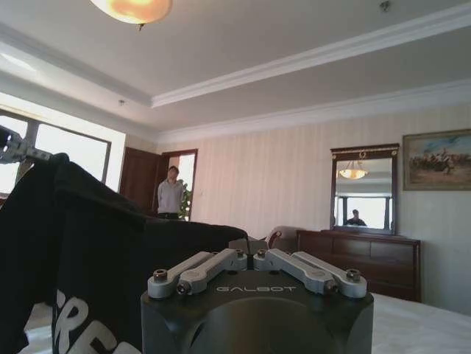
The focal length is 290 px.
* **the dark headboard @ (386, 259) camera range:** 9 ft
* **the ceiling lamp @ (354, 172) → the dark headboard @ (386, 259) length:** 4 ft
